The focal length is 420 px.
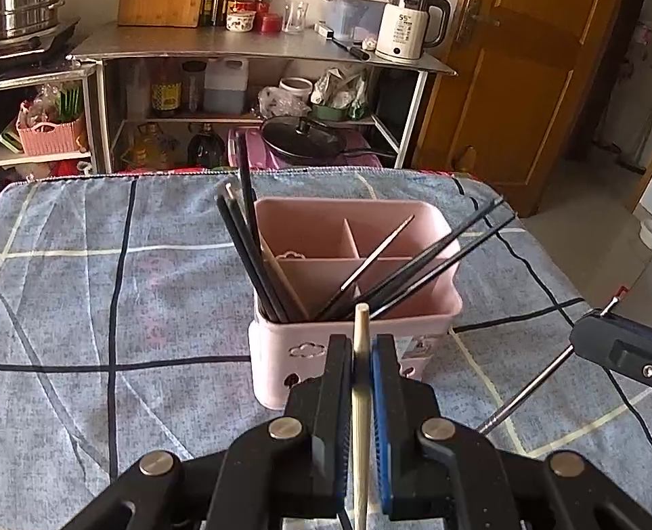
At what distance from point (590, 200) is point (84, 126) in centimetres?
283.1

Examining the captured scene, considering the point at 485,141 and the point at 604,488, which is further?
the point at 485,141

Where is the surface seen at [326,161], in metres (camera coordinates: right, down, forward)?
(-0.003, -0.341, 1.348)

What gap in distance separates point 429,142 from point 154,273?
53.51 inches

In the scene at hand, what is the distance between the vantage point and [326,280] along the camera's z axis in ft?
0.996

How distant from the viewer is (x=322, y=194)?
1.850ft

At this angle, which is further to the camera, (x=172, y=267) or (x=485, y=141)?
(x=485, y=141)

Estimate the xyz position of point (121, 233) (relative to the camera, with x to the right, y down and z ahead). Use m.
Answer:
(-0.246, -0.035, 0.456)

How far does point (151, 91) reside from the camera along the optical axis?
1.328m

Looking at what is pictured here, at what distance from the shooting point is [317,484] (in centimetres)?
7.3

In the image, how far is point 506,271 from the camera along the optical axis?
0.500m

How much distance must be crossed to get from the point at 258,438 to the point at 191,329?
1.029 ft

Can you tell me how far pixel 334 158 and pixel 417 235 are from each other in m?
1.072

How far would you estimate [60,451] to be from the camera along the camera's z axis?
0.258 m

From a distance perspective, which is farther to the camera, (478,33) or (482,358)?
(478,33)

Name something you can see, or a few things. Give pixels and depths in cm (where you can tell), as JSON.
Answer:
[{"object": "table stand metal shelves", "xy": [261, 50], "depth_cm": 108.7}, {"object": "steamer pot", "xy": [28, 3]}, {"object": "pink divided utensil basket", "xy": [279, 355], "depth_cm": 28.6}, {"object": "pale wooden chopstick", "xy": [361, 416]}, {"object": "wooden door", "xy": [539, 3], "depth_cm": 118.5}, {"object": "kettle", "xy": [410, 26], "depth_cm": 109.8}]

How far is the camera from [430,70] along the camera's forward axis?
119.4cm

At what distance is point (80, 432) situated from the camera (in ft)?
0.903
